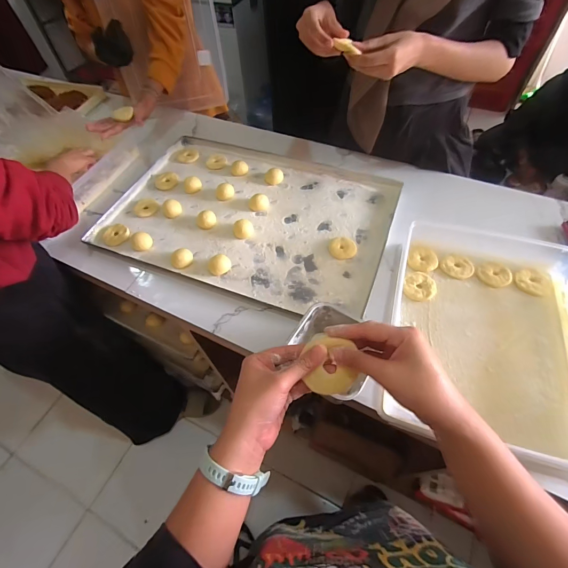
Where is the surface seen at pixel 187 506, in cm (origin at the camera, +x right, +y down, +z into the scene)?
(-8.5, 19.6, 27.7)

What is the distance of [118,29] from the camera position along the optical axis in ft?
2.310

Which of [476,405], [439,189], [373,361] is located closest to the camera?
[373,361]

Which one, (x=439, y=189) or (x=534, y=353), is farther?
(x=439, y=189)

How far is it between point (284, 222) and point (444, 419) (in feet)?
1.671

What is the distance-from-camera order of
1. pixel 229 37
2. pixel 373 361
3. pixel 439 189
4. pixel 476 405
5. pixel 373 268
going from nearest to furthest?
1. pixel 373 361
2. pixel 476 405
3. pixel 373 268
4. pixel 439 189
5. pixel 229 37

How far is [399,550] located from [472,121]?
8.674 ft

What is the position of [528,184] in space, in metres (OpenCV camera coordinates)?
(1.383, -0.564, 1.777)

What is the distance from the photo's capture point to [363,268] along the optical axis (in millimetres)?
612

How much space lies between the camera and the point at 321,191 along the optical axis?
73.6 cm

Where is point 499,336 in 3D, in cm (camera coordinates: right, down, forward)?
(35.0, 8.5, 50.9)

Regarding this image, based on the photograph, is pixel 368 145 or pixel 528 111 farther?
pixel 528 111

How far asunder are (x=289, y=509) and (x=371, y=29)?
1388 mm

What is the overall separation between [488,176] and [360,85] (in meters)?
1.504

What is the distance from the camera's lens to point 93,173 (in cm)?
73.7

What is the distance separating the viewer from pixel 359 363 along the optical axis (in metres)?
0.305

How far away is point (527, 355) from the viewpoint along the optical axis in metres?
0.494

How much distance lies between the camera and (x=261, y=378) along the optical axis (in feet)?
1.014

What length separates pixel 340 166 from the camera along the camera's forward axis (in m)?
0.779

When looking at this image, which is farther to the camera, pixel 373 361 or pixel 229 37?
pixel 229 37

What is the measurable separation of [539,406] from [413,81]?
2.058 feet

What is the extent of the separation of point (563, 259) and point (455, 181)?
0.280 meters

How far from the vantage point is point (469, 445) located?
267 mm
